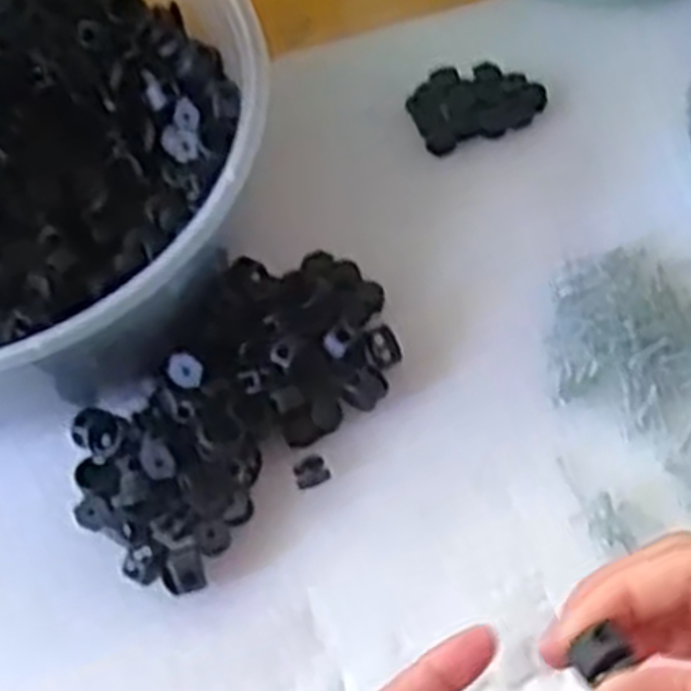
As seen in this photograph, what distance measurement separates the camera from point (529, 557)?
17.54 inches

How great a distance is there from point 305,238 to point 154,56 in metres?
0.097

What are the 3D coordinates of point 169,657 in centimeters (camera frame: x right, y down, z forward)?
(-6.6, 11.9, 43.8)

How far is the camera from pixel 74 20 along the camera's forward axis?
51.0cm

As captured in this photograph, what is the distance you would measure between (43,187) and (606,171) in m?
0.250

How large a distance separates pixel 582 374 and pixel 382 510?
0.339 feet

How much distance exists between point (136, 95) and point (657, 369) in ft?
0.820

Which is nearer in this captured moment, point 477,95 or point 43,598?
point 43,598

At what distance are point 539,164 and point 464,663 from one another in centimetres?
27.1

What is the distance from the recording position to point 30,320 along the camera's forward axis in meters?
0.443

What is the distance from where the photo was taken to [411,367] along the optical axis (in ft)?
1.606

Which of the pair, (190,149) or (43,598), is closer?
(43,598)

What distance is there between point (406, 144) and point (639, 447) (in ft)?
0.622

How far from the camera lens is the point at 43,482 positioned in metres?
0.476

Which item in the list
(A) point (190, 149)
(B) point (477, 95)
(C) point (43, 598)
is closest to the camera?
(C) point (43, 598)

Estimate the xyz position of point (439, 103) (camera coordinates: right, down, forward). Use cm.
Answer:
(4.7, -11.5, 55.9)

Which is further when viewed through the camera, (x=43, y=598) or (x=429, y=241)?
(x=429, y=241)

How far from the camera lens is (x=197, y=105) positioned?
1.644 feet

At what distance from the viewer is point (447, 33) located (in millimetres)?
582

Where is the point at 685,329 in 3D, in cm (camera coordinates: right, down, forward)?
(14.8, -0.7, 48.5)

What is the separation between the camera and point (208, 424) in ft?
1.519

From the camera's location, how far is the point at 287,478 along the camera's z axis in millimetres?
469

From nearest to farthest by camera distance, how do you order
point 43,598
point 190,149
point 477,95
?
point 43,598, point 190,149, point 477,95
